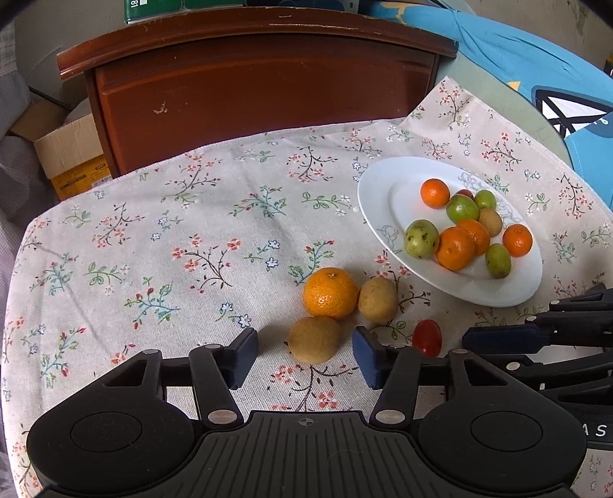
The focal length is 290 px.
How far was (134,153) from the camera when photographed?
0.829ft

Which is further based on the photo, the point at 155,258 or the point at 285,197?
the point at 285,197

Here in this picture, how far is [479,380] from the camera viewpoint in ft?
0.252

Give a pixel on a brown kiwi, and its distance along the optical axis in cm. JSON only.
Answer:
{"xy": [314, 339], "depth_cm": 15.1}

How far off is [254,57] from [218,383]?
0.295 metres

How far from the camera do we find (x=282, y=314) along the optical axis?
0.593 ft

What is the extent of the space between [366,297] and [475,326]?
0.079 metres

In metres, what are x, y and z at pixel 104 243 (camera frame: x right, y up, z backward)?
(-0.180, 0.019, -0.207)

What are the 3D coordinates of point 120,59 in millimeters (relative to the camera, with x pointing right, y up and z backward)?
(-174, 191, -171)

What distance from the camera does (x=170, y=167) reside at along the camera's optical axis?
0.883 ft

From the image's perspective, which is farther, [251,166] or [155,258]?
[251,166]

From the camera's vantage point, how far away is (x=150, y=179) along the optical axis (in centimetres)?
25.8

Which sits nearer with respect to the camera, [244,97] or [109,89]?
[109,89]

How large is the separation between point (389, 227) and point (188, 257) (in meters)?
0.161

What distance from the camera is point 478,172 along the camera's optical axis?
1.067 ft

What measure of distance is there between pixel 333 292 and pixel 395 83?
13.01 inches

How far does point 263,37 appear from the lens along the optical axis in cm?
21.8

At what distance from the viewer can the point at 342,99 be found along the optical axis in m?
0.320
